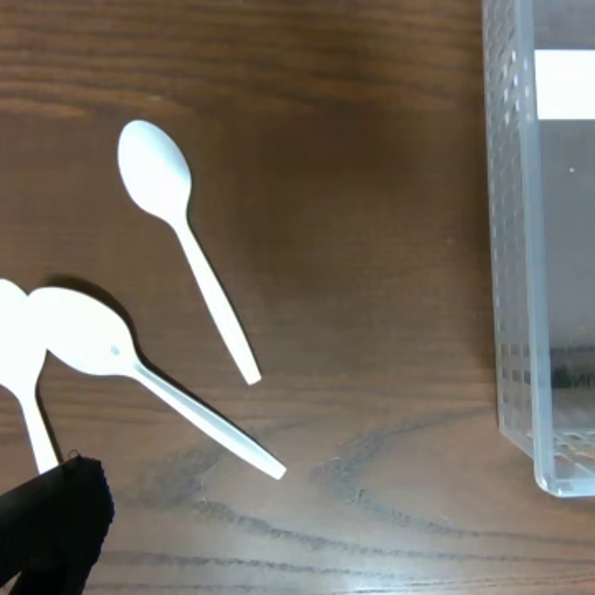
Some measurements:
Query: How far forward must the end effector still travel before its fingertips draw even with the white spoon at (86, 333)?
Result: 18.8 cm
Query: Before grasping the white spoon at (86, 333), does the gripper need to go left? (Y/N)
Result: Y
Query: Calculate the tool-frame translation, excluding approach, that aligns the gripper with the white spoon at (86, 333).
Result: 14.8 cm left, 7.7 cm down
